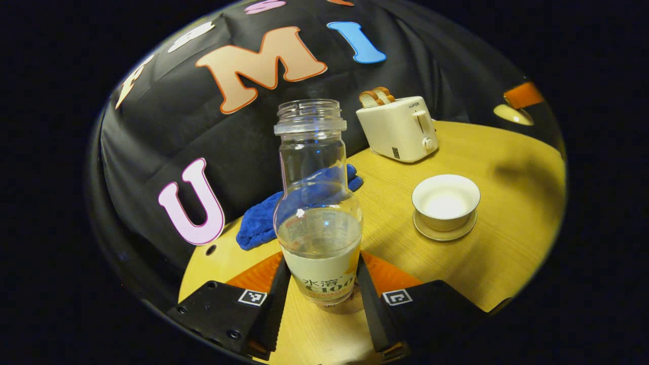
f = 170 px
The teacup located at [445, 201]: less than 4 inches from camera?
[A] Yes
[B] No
[B] No
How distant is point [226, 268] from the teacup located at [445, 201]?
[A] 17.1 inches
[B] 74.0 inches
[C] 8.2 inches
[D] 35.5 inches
[A] 17.1 inches
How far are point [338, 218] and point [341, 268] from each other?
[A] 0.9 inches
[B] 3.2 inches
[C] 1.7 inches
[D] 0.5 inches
[C] 1.7 inches
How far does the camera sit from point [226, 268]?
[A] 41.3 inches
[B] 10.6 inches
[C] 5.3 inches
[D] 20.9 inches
[B] 10.6 inches
